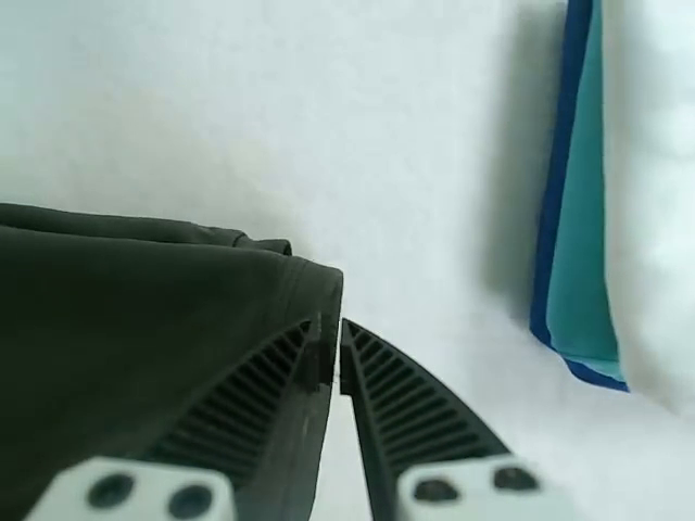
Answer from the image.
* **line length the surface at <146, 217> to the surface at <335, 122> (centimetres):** 7.9
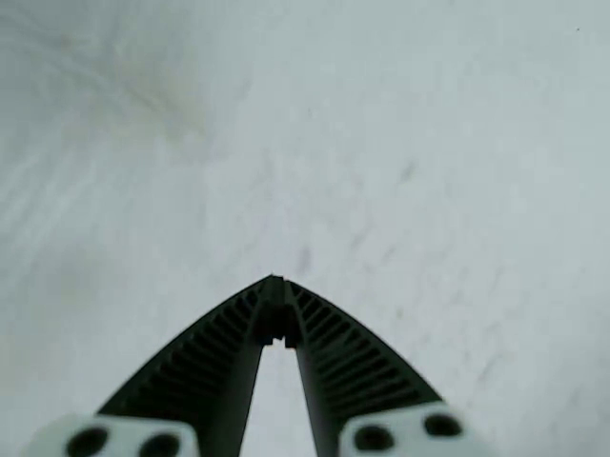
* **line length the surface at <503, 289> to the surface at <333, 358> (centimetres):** 16.2
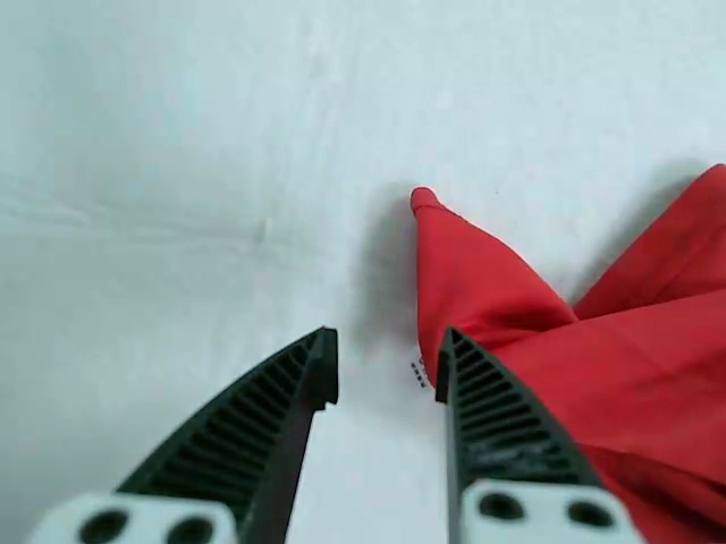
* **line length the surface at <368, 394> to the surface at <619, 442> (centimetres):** 8.8
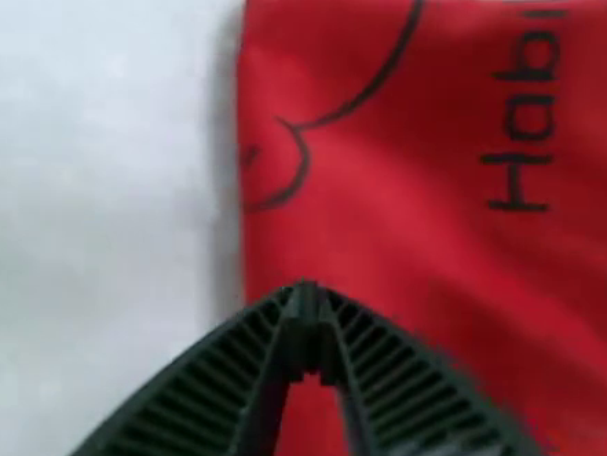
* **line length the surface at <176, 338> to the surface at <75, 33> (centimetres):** 8.6
